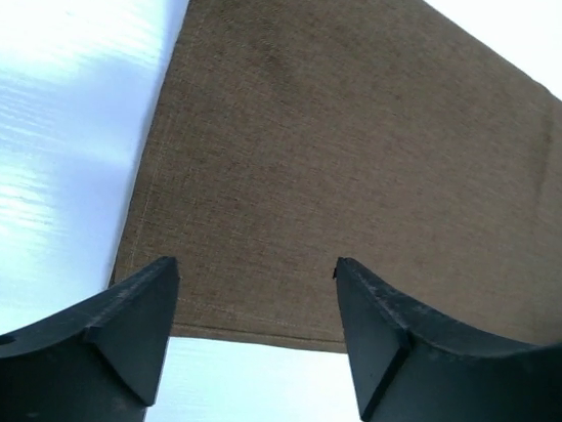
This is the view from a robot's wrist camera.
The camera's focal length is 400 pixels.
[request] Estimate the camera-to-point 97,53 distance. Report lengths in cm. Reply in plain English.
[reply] That's 18.8 cm.
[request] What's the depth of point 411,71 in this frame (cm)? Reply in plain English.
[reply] 25.7 cm or so.
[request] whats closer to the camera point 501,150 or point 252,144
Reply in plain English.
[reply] Pretty sure it's point 252,144.
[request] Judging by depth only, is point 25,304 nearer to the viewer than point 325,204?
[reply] yes
